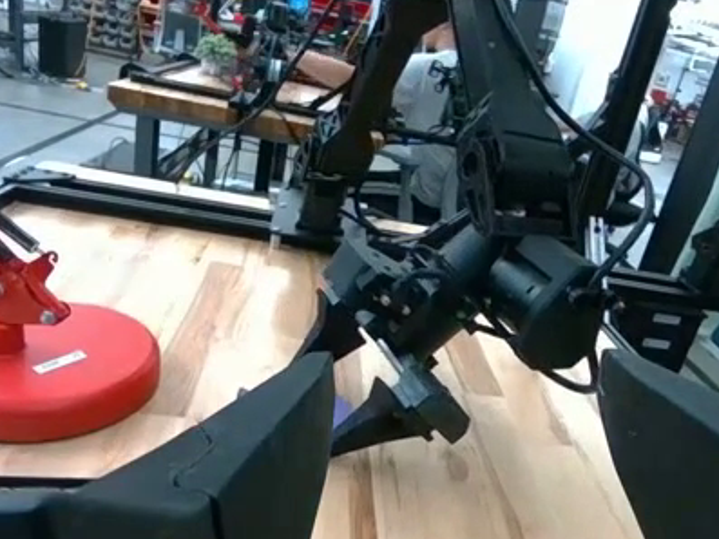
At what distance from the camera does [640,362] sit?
92mm

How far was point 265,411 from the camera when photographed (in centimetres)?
8.1

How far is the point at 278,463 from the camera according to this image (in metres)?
0.078

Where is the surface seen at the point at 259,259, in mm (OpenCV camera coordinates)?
(-118, -12, 731)

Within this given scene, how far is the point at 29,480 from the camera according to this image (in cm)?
36.6

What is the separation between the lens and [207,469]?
6.6 centimetres

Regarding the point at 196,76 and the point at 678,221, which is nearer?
the point at 196,76

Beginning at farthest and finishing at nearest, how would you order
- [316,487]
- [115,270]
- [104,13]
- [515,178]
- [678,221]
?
[104,13]
[678,221]
[115,270]
[515,178]
[316,487]

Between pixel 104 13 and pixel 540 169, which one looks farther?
pixel 104 13

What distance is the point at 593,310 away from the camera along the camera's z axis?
36.1cm

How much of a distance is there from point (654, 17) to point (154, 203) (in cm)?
68.3

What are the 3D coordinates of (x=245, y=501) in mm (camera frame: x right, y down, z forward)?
(-13, 27, 68)

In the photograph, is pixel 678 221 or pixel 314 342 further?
pixel 678 221

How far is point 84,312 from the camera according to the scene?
1.610ft

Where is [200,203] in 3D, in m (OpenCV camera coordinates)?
(-0.214, -0.090, 0.828)

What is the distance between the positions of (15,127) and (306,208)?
3508 mm

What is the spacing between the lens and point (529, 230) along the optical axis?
15.24 inches

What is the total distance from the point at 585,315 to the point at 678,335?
0.587 m

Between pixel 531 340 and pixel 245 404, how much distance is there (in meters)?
0.306

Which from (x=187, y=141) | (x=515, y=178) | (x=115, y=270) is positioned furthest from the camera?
(x=187, y=141)

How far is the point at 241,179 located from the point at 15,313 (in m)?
2.105

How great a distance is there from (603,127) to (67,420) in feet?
2.221

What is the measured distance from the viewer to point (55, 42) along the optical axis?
4.721 m
